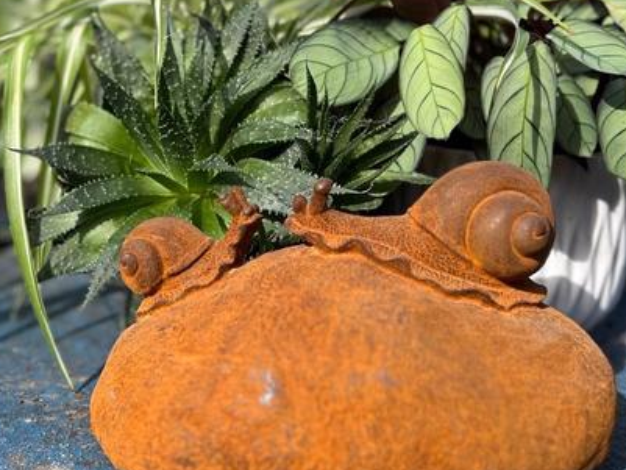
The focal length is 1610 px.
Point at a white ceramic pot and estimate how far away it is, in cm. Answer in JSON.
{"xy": [579, 231], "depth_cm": 79.2}
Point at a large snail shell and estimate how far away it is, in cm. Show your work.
Pixel: (490, 217)
Edge pixels: (426, 191), (550, 244)
Size in pixels = sqrt((550 - 426)^2 + (244 - 191)^2) = 135 px
Real size: about 5.4 cm
Distance from the camera = focal length * real size / size in pixels = 1610 * 5.4 / 135 = 64.4 cm
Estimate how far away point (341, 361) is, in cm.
61.1
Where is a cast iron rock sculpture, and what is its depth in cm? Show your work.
Pixel: (358, 359)
Edge pixels: (100, 378), (592, 345)
Size in pixels = sqrt((592 - 100)^2 + (378 - 345)^2) = 493 px
Real size: about 19.0 cm
Distance from the camera = focal length * real size / size in pixels = 1610 * 19.0 / 493 = 62.0 cm
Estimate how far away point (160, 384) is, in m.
0.62
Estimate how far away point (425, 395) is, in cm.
60.7
